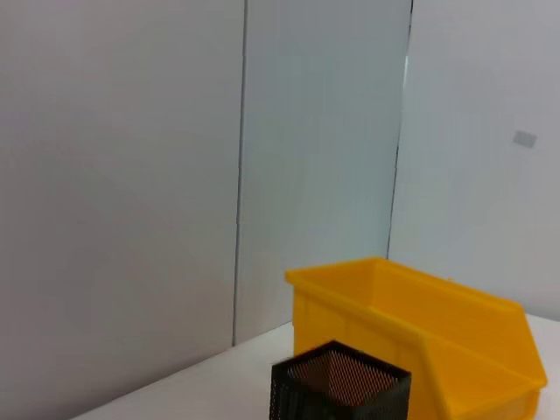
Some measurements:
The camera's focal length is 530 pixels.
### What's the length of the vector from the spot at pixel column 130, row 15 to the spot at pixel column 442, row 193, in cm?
Roughly 59.3 centimeters in a straight line.

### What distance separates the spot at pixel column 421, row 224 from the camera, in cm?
Close to 91.1 centimeters.

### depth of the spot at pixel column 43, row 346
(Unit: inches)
About 18.4 inches.

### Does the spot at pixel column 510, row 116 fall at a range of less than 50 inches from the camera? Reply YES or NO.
YES.

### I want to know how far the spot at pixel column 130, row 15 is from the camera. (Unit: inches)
That's 18.7 inches.

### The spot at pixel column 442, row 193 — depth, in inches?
34.8 inches, roughly.

